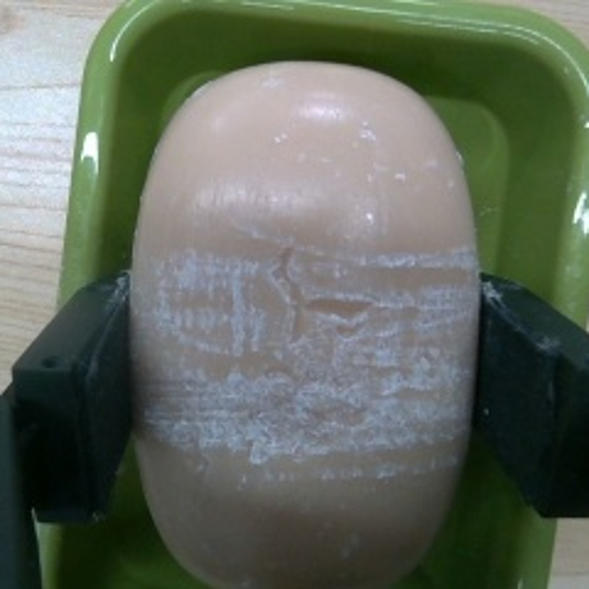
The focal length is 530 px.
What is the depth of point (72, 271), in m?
0.09
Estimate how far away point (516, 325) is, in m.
0.08
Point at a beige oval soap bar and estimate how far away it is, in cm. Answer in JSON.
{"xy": [305, 300], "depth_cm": 7.2}
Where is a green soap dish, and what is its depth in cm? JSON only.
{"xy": [506, 77], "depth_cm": 9.3}
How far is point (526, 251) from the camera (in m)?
0.10
